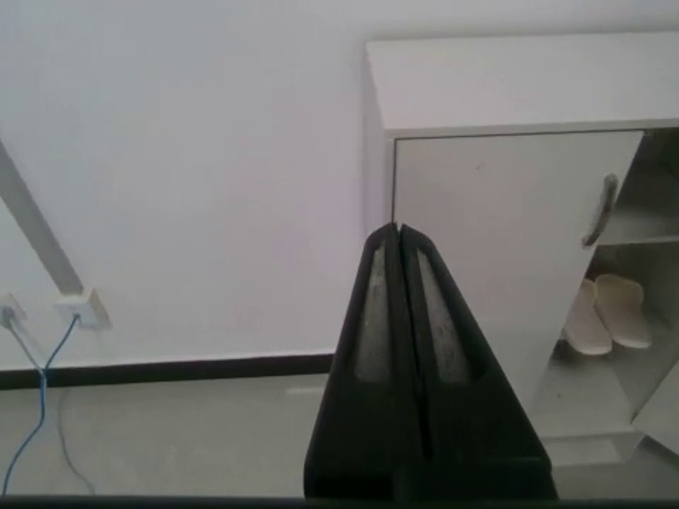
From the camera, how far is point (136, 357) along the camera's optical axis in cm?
126.3

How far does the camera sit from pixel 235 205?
954 millimetres

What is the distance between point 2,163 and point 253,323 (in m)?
0.611

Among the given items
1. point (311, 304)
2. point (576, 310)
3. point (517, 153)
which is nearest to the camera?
point (517, 153)

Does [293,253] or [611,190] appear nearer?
[611,190]

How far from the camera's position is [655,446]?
1133mm

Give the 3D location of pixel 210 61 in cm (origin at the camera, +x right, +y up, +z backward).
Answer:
(-21.0, 31.5, -77.2)

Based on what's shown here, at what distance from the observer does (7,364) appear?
4.181 ft

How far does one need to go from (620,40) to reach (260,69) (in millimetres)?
576

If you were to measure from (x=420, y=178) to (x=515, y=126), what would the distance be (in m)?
0.116

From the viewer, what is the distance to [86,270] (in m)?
1.060

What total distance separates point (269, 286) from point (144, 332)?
36.7 cm

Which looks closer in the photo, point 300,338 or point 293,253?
point 293,253

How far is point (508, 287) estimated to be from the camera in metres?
0.668

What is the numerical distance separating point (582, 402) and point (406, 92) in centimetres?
86.6

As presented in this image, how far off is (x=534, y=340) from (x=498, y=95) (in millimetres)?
414

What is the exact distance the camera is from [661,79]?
22.79 inches

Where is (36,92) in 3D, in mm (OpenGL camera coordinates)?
(-506, 270, -800)

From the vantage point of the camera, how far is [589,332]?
86.9 cm

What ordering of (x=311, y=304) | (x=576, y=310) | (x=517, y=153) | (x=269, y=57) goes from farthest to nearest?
(x=311, y=304) → (x=576, y=310) → (x=269, y=57) → (x=517, y=153)

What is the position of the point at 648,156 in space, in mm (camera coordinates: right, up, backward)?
(611, 195, -889)

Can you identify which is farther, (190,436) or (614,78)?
(190,436)

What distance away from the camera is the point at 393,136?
1.638 feet
